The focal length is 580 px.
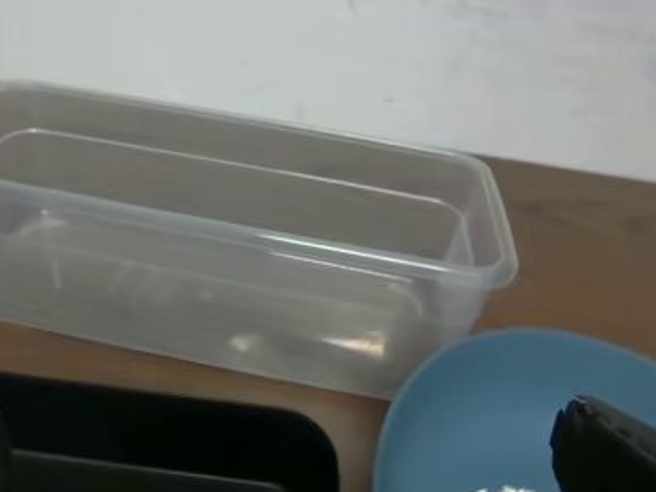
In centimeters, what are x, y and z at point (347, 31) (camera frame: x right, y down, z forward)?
(1.8, -20.9, 55.9)

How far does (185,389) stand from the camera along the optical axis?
30.6 cm

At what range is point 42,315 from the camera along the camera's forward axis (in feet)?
1.046

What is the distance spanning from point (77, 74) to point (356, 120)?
0.305 metres

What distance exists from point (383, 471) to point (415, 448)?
1.27 inches

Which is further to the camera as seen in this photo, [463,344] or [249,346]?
[249,346]

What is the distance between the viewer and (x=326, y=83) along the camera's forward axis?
0.588m

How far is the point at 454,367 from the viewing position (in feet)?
0.865

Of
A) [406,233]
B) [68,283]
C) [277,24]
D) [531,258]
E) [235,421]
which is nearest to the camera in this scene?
[235,421]

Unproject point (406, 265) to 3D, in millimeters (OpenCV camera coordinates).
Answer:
(34, 8, 259)

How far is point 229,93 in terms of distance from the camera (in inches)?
23.64

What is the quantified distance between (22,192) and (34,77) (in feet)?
1.381

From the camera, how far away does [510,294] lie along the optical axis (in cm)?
42.3

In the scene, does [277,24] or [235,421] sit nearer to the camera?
[235,421]

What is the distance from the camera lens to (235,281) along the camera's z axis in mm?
281

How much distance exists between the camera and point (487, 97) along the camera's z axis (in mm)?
586

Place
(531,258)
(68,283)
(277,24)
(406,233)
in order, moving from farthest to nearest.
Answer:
(277,24) → (531,258) → (406,233) → (68,283)

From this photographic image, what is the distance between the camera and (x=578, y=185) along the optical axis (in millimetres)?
592

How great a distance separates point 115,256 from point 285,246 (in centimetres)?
9.0

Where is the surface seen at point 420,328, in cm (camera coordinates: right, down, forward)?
(4.4, 3.9, 28.4)

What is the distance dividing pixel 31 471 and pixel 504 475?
210 mm

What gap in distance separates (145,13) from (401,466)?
50.4 centimetres
